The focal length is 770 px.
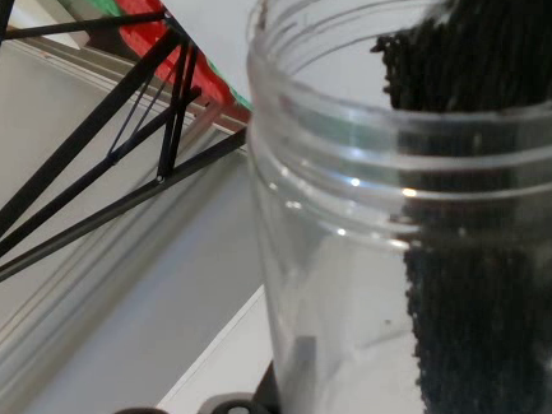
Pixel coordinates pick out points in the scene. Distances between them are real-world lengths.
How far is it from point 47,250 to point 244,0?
0.39m

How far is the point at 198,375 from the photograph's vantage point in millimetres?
913

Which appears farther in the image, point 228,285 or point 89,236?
point 89,236

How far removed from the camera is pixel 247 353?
88.6cm

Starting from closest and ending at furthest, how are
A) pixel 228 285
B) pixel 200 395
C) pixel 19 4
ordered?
pixel 200 395, pixel 228 285, pixel 19 4

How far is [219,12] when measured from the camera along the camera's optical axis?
667mm

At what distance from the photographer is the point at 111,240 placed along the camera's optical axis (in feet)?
3.69

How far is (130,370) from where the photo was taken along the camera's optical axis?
100.6 cm

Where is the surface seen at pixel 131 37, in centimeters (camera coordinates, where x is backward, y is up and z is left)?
(-121.8, 26.5, 22.5)

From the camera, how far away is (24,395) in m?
1.12

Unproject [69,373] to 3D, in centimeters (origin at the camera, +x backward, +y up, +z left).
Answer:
(-109.4, -24.0, 29.6)

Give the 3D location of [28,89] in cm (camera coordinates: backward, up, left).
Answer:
(-190.0, 28.7, 60.6)

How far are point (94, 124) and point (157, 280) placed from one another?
274 mm

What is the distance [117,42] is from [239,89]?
0.84 m

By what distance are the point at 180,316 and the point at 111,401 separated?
14.1 centimetres

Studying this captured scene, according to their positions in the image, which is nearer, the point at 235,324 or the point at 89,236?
the point at 235,324

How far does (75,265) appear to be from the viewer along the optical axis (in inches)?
44.06

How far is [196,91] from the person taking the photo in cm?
114.8

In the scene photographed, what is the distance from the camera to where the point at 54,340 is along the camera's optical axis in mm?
1120

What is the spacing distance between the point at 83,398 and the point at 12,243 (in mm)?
241

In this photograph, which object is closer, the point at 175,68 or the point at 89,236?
the point at 175,68

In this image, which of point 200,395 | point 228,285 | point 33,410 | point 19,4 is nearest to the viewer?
point 200,395

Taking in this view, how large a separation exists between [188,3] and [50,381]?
2.126ft
